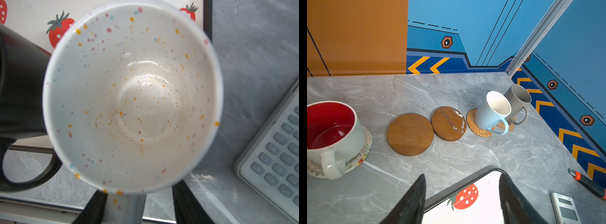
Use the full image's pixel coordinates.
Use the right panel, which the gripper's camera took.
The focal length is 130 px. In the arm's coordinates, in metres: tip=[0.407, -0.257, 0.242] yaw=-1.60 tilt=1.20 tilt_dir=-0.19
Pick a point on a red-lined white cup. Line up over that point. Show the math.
Red-lined white cup: pixel (321, 126)
Spot straight below the gripper: (420, 209)
Error right in the image ≈ -0.214 m
Error up in the image ≈ 0.115 m
Image right, in the arm's axes = (cos(yaw), sin(yaw)) = (cos(-1.60), sin(-1.60)) = (-0.029, -1.000)
Image up, in the arm's axes = (-sin(yaw), cos(yaw)) = (1.000, -0.029)
Move = error right · image right + error up · image up = -0.214 · (-0.029, -1.000) + 0.115 · (1.000, -0.029) = (0.121, 0.211) m
Target = tip + move = (0.407, -0.257) + (0.121, 0.211) = (0.528, -0.046) m
Length of the move = √(0.121² + 0.211²) = 0.243 m
Lined up before the move (within 0.02 m)? 0.243 ≥ 0.02, so no
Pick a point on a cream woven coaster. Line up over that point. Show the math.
Cream woven coaster: pixel (366, 147)
Spot straight below the gripper: (420, 209)
Error right in the image ≈ -0.136 m
Error up in the image ≈ 0.098 m
Image right, in the arm's axes = (cos(yaw), sin(yaw)) = (cos(-1.60), sin(-1.60)) = (-0.029, -1.000)
Image up, in the arm's axes = (-sin(yaw), cos(yaw)) = (1.000, -0.029)
Move = error right · image right + error up · image up = -0.136 · (-0.029, -1.000) + 0.098 · (1.000, -0.029) = (0.102, 0.133) m
Target = tip + move = (0.407, -0.257) + (0.102, 0.133) = (0.509, -0.124) m
Length of the move = √(0.102² + 0.133²) = 0.168 m
Lined up before the move (within 0.02 m)? 0.168 ≥ 0.02, so no
